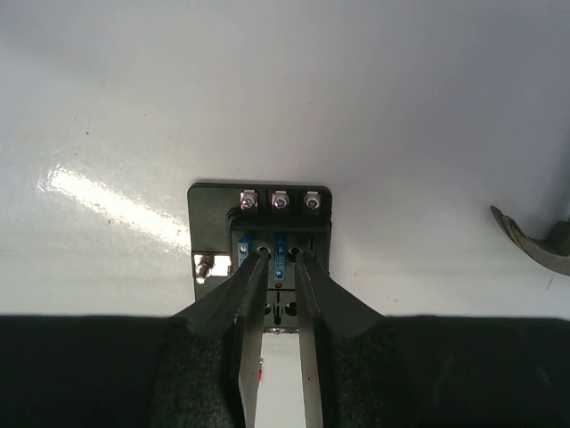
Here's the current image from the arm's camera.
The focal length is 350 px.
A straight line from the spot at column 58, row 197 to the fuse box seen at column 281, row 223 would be 4.5 inches long.
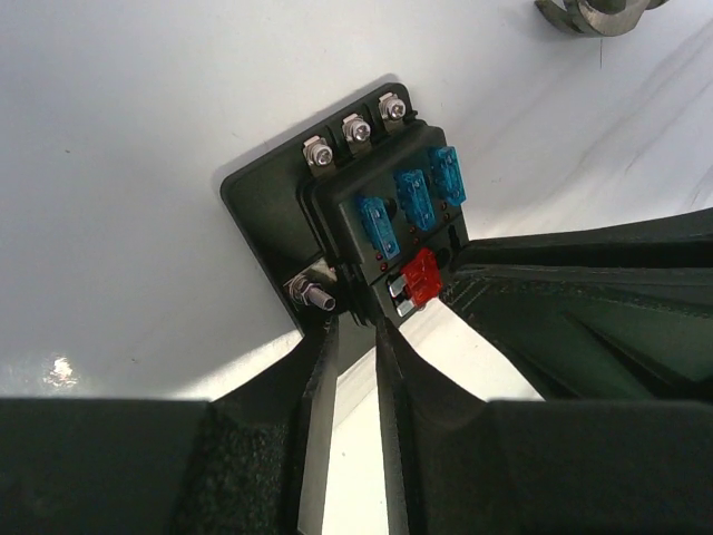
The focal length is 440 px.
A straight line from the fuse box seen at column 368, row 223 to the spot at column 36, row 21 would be 3.4 inches long.
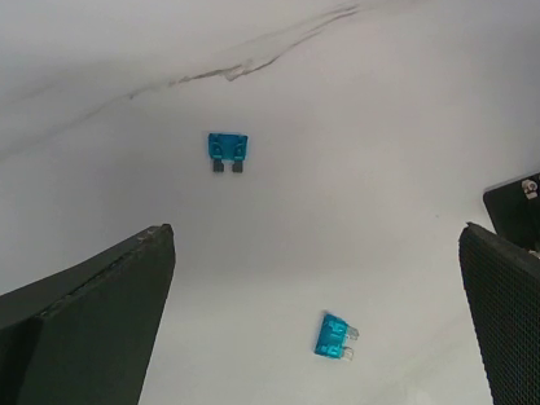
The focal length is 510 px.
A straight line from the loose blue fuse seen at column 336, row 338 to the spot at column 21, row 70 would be 7.4 inches long.
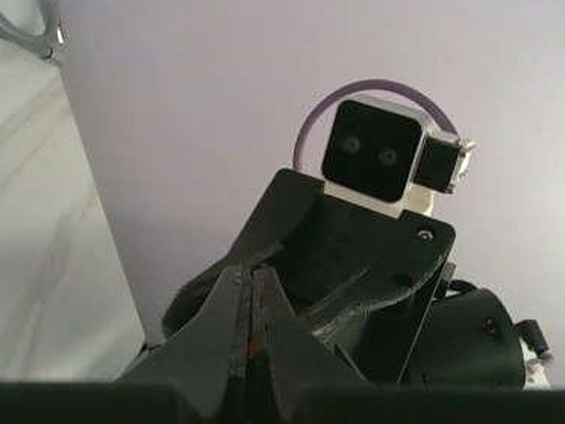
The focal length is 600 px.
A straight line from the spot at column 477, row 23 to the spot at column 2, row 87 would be 21.4 inches long.
